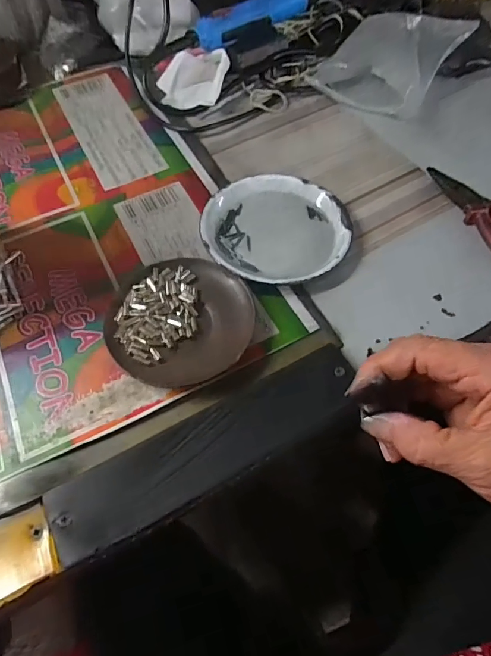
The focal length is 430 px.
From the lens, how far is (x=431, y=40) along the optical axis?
1.669ft

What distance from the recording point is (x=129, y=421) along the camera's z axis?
0.305 meters

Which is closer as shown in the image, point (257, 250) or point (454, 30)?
point (257, 250)

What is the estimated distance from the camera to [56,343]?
0.343 metres

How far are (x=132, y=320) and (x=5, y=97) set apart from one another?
37.4 cm

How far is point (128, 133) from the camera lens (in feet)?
1.589

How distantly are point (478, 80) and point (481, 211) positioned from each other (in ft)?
0.813

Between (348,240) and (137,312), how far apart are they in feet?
0.636

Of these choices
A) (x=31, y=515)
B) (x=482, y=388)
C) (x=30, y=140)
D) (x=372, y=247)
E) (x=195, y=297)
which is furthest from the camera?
(x=30, y=140)

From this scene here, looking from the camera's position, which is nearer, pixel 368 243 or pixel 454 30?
pixel 368 243

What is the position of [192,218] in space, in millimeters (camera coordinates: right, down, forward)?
(-51, -106, 411)

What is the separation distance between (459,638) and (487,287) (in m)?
0.424

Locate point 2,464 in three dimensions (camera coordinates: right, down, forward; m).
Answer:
(-0.165, 0.092, 0.289)

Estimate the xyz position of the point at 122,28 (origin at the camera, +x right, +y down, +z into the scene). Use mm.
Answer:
(-149, -362, 516)

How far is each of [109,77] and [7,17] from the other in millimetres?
149

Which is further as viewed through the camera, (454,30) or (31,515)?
(454,30)

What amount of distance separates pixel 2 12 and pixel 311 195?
0.467m

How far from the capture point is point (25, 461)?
29.0 cm

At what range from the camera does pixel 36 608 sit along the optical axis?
805 millimetres

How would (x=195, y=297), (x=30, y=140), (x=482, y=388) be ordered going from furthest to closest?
(x=30, y=140) > (x=195, y=297) > (x=482, y=388)

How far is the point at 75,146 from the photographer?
0.473 metres

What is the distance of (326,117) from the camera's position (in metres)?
0.498

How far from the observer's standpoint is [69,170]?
0.451 metres
